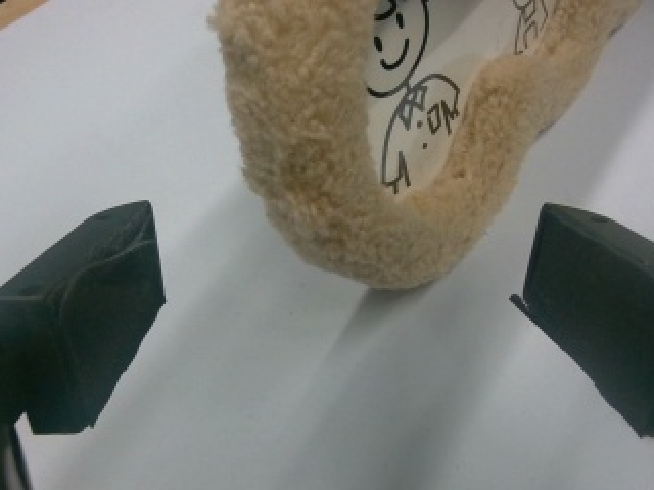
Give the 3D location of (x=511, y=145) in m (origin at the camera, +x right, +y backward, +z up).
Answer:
(0.068, -0.164, 0.036)

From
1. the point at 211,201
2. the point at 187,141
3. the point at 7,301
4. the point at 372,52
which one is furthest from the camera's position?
the point at 187,141

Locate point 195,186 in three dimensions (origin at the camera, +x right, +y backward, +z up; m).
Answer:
(-0.063, -0.209, 0.028)

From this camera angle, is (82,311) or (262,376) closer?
(82,311)

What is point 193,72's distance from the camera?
0.875ft

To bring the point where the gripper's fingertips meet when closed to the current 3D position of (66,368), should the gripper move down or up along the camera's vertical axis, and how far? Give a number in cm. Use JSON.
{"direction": "down", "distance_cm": 2.4}

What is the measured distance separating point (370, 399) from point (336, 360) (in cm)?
1.8

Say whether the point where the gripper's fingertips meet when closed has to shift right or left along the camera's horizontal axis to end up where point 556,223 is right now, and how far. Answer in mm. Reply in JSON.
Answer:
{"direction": "right", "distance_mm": 43}

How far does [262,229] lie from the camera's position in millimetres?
190

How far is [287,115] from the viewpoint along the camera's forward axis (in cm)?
9.2

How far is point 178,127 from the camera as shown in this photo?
0.778ft

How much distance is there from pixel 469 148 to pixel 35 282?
0.467ft

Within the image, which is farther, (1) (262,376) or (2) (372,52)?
(1) (262,376)

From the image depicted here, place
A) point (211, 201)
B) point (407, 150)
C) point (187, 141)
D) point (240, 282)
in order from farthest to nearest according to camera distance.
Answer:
point (187, 141), point (211, 201), point (240, 282), point (407, 150)

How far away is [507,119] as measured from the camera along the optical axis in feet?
0.531

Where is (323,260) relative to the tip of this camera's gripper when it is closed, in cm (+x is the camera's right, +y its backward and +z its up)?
(-0.3, -0.9, -0.9)

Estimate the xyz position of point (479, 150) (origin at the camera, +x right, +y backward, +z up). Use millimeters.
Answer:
(55, -161, 34)

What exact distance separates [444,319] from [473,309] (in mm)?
11

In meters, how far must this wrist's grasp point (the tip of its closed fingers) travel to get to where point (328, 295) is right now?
0.065

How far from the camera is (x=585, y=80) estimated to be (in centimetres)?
20.1

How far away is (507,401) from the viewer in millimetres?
140

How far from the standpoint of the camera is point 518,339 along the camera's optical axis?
5.94 inches

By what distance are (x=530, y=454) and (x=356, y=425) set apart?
51 mm

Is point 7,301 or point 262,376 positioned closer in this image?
point 7,301

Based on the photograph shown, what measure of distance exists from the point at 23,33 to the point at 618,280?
41.1 centimetres

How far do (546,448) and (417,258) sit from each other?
0.221 feet

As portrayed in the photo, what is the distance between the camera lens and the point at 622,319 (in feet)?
0.250
